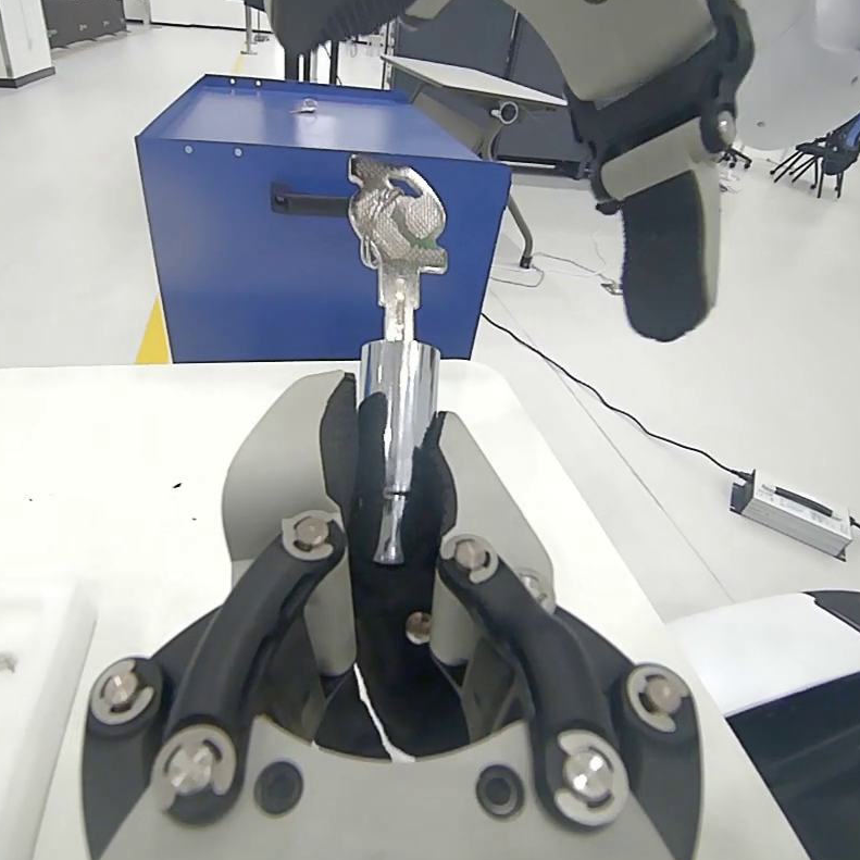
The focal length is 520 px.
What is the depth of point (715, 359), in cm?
208.9
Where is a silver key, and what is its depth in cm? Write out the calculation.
Position in the image: (396, 212)
Opposite edges: (361, 248), (440, 246)
Apparent size = √((440 - 361)² + (248 - 246)²) = 79 px
True size ≈ 2.2 cm
Distance from the camera = focal length × true size / apparent size = 520 × 2.2 / 79 = 14.5 cm
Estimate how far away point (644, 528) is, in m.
1.318
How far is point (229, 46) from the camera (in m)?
5.985
